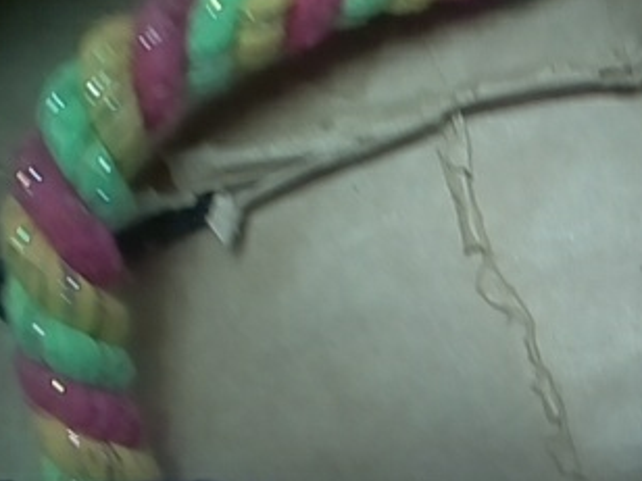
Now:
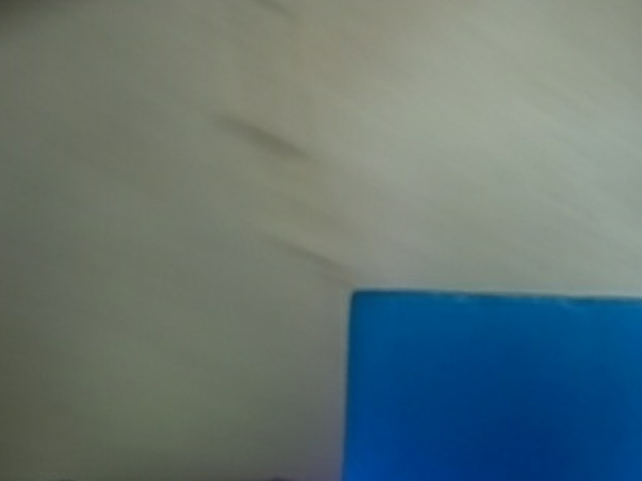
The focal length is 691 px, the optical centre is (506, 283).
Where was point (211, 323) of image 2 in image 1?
[454, 359]
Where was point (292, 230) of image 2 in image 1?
[496, 304]
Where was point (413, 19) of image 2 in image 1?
[552, 184]
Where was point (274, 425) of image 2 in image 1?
[494, 413]
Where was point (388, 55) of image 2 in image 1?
[540, 204]
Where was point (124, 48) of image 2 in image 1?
[390, 210]
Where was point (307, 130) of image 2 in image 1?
[499, 248]
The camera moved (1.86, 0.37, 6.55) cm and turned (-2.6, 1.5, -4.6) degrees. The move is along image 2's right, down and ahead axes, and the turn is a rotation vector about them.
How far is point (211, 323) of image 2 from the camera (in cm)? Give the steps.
In image 1: (454, 359)
Lens distortion: small
With the camera's turn undone = (454, 359) rotated by (2.6, -1.5, 4.6) degrees = (431, 322)
Shift in x = 431 - 211 = 220 px
Pixels from centre = 431 - 506 = -75 px
Depth = (focal length · move right - pixels from centre · move ahead) / shift = (691 · 1.86 - (-75) · 6.55) / 220 = (1285.26 - (-491.25)) / 220 = 1776.51 / 220 = 8.1 cm
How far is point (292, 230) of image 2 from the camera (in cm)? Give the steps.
In image 1: (496, 304)
Lens distortion: small
With the camera's turn undone = (496, 304) rotated by (2.6, -1.5, 4.6) degrees = (478, 271)
Shift in x = 478 - 292 = 186 px
Pixels from centre = 478 - 506 = -28 px
Depth = (focal length · move right - pixels from centre · move ahead) / shift = (691 · 1.86 - (-28) · 6.55) / 186 = (1285.26 - (-183.4)) / 186 = 1468.66 / 186 = 7.9 cm
